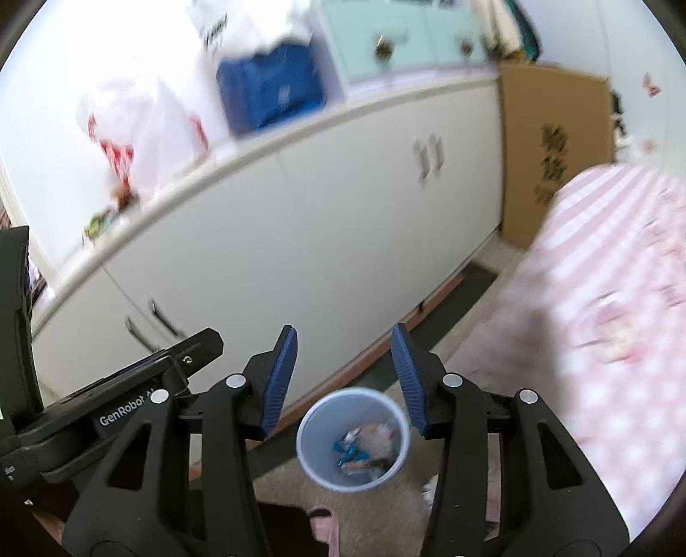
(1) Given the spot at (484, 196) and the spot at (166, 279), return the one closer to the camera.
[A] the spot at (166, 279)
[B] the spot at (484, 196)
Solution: [A] the spot at (166, 279)
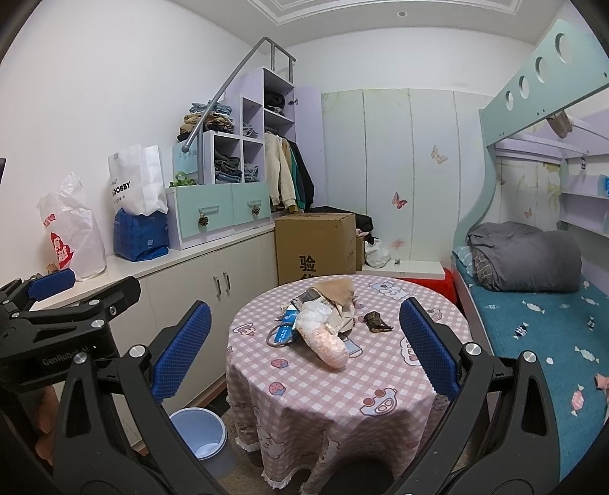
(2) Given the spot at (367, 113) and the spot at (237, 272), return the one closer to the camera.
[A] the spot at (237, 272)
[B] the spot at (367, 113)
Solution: [A] the spot at (237, 272)
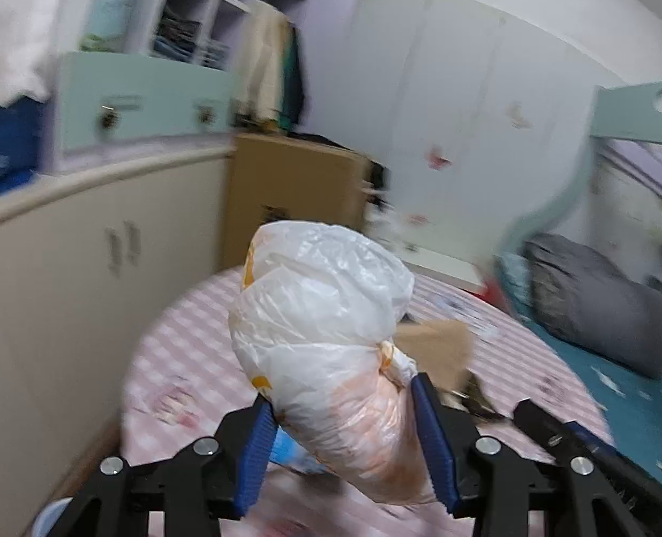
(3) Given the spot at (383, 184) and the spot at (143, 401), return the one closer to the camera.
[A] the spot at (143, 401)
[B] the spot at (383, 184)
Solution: [A] the spot at (143, 401)
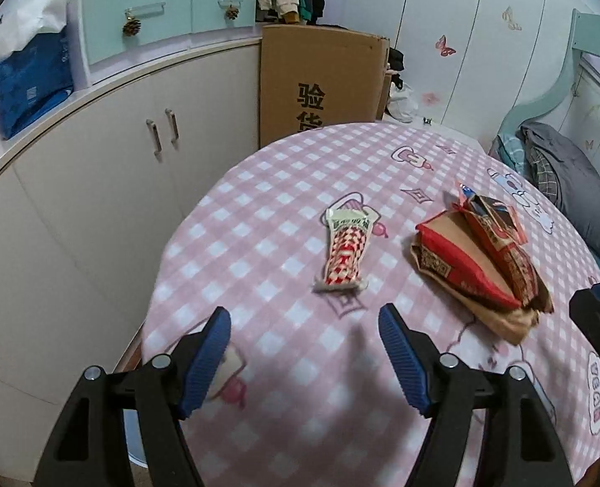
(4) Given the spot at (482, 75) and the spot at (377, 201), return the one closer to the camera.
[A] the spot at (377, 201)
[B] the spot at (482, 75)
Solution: [A] the spot at (377, 201)
